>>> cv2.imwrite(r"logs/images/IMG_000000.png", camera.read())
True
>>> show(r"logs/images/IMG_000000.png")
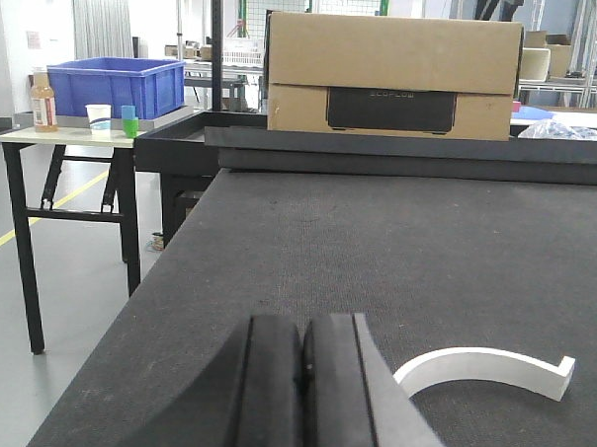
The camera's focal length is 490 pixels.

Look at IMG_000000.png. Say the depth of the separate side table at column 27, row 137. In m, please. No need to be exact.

Around 1.3 metres.

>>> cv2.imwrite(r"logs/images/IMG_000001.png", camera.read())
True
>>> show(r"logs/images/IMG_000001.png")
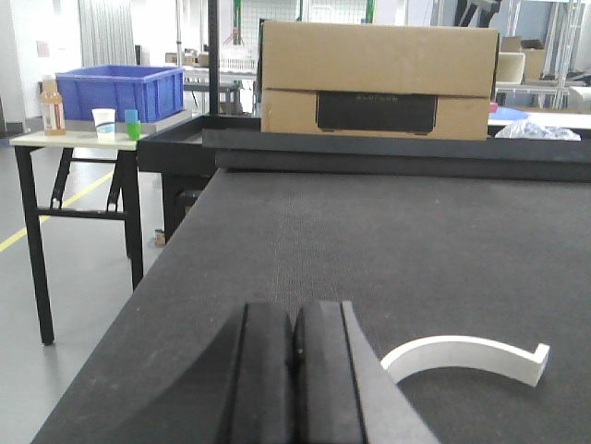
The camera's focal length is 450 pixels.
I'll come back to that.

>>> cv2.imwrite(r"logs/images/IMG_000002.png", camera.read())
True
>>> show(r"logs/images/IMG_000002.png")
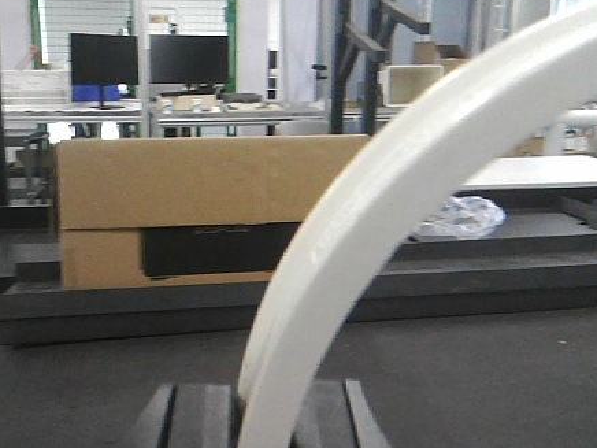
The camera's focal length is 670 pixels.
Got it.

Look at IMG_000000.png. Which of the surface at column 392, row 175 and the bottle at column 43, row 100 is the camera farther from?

The bottle at column 43, row 100.

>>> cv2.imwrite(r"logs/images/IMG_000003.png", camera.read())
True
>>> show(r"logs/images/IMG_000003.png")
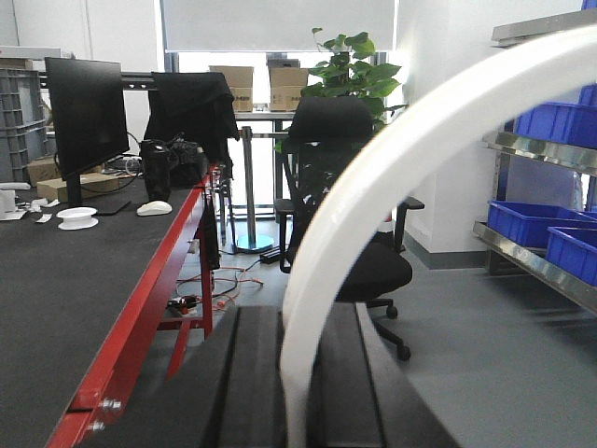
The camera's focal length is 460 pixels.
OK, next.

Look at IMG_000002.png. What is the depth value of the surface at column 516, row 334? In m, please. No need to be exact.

Around 1.0 metres.

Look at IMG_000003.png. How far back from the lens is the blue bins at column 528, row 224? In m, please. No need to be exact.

Around 2.2 metres.

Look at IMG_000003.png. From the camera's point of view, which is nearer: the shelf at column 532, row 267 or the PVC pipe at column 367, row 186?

The PVC pipe.

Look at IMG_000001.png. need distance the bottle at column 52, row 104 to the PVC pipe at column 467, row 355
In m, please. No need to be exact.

Around 1.3 metres.

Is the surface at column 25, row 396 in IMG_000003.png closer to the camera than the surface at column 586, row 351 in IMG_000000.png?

Nope.

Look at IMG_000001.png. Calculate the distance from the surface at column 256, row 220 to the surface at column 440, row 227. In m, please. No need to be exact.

Around 0.3 metres.

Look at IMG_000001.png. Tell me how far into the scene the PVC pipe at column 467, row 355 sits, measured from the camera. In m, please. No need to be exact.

Around 0.4 metres.

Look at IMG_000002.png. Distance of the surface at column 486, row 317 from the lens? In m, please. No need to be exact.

Around 1.1 metres.

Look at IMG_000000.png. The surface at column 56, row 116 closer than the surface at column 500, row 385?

Nope.

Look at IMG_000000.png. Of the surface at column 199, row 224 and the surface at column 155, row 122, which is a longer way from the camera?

The surface at column 155, row 122.

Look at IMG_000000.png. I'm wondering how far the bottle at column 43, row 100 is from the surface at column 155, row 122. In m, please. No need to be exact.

Around 0.3 metres.

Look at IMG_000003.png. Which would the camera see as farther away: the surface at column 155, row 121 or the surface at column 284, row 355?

The surface at column 155, row 121.

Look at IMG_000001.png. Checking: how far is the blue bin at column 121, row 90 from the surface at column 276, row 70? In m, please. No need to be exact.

Around 0.7 metres.

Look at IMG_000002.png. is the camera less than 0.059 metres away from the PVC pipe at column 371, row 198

Nope.

